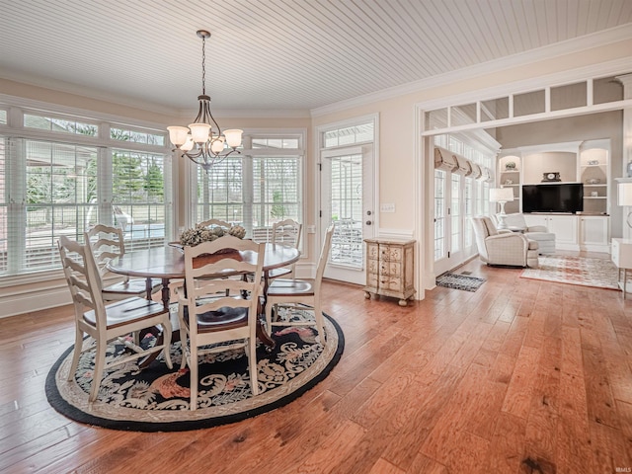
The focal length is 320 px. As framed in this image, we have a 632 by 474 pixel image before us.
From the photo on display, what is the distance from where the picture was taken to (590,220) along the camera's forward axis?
8.09 m

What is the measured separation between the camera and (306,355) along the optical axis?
8.86 feet

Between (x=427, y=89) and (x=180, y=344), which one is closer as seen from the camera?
(x=180, y=344)

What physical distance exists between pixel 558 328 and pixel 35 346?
4.93 m

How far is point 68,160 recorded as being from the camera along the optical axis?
4.14 m

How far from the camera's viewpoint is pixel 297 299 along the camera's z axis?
9.18 ft

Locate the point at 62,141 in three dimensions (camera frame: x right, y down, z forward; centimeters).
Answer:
(-319, -120, 408)

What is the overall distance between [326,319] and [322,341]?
28.3 inches

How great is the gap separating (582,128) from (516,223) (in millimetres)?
2970

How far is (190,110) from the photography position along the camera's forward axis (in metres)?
5.18

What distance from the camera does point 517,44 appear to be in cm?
321

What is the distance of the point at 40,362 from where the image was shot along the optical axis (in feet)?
8.46

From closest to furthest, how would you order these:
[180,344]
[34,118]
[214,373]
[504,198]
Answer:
1. [214,373]
2. [180,344]
3. [34,118]
4. [504,198]

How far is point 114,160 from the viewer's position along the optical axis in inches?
180

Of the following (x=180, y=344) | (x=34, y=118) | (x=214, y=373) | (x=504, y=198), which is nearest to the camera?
(x=214, y=373)

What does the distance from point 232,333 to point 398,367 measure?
1279 millimetres

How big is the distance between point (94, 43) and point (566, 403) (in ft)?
15.7

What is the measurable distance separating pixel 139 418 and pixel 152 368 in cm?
63

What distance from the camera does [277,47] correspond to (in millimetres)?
3221

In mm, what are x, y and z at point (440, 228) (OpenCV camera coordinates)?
(2114, -142, 5484)

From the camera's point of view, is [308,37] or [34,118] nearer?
[308,37]

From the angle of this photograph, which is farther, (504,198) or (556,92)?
(504,198)

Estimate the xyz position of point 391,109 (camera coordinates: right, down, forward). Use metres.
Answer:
(1.04, -1.77, 4.48)
